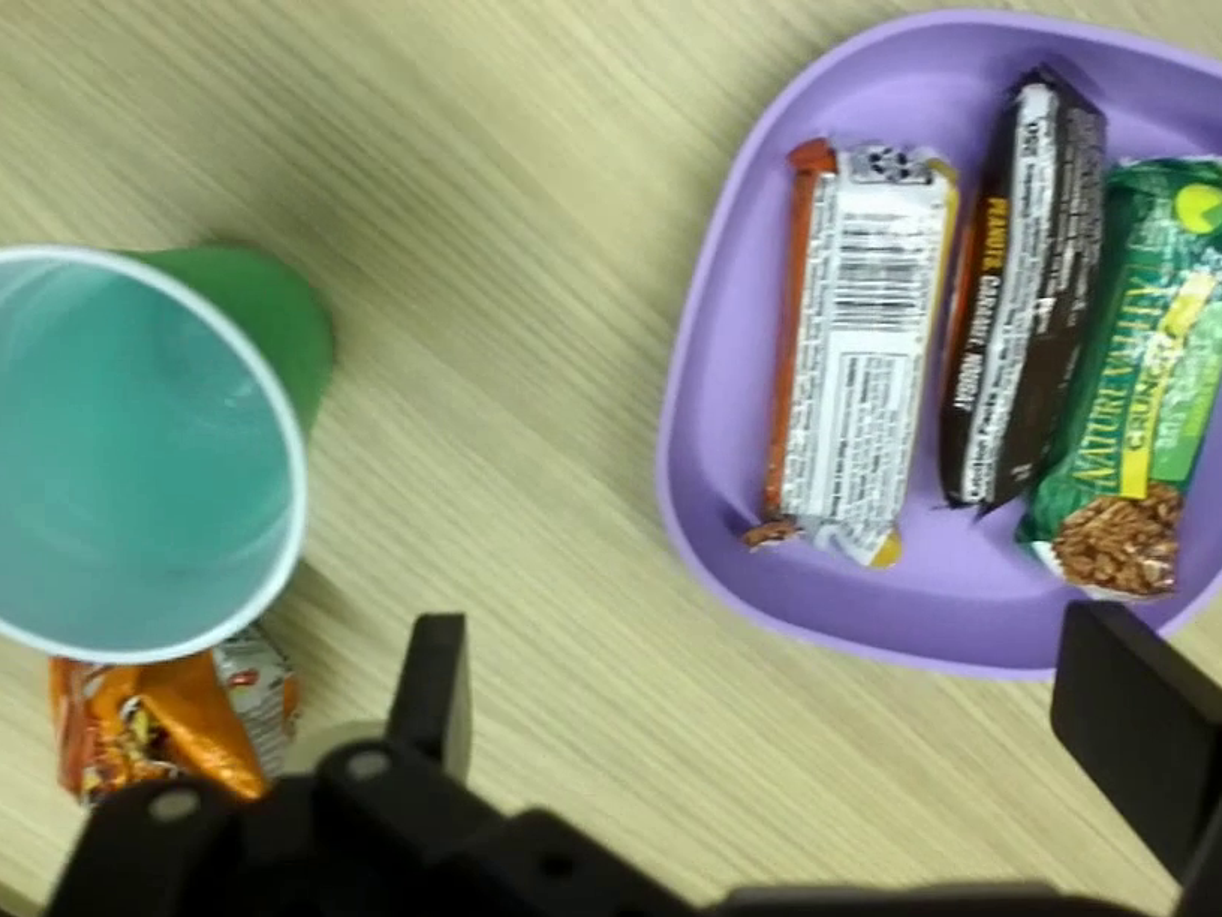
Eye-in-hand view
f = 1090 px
Answer down or up: on screen, which way is the green cup from the purple tray seen at 957,612?
up
in the photo, does the purple tray seen at 957,612 have to go down or up to get to the dark wrapper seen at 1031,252?
up
Which way, left or right, should the purple tray seen at 957,612 be dragged across the image to reach the green cup?
left
Which way must the dark wrapper move to reach the green cup, left or right?
left
